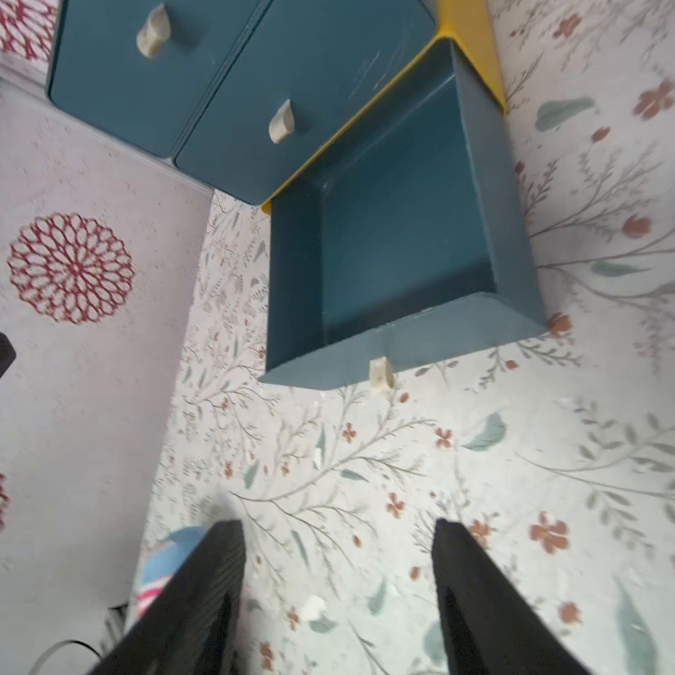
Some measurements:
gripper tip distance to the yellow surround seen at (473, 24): 27.2 centimeters
